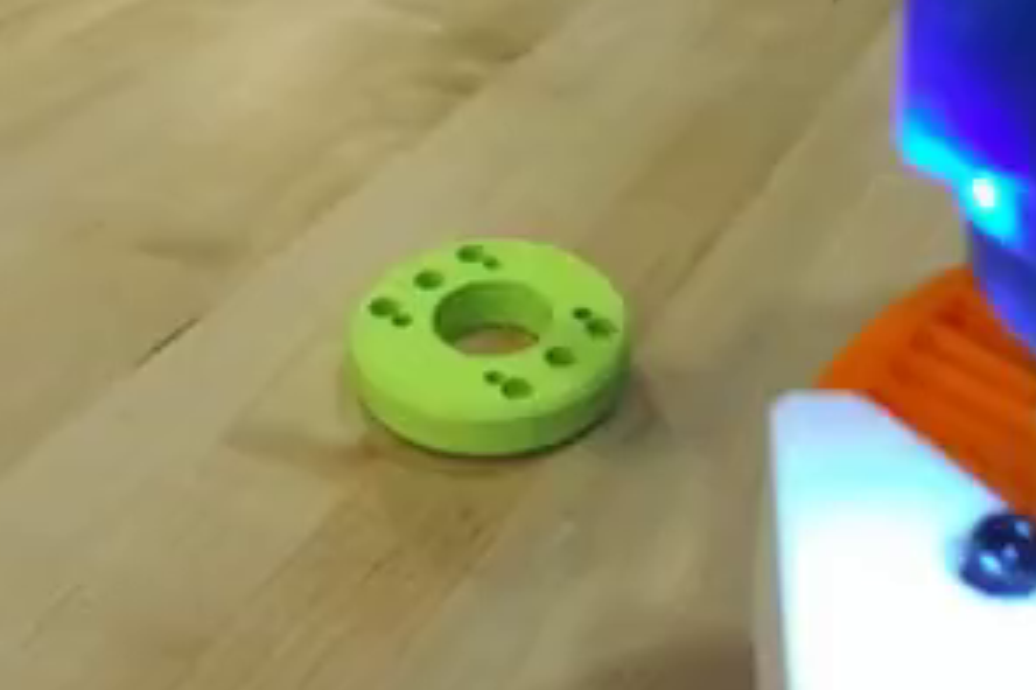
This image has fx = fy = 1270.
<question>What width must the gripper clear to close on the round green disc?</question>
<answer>About 84 mm</answer>
